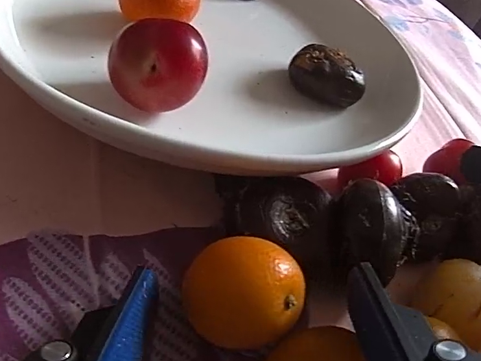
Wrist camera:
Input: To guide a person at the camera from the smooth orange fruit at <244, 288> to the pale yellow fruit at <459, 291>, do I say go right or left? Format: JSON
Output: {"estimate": "right"}
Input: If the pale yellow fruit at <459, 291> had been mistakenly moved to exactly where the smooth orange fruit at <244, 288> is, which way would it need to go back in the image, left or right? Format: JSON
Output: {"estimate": "right"}
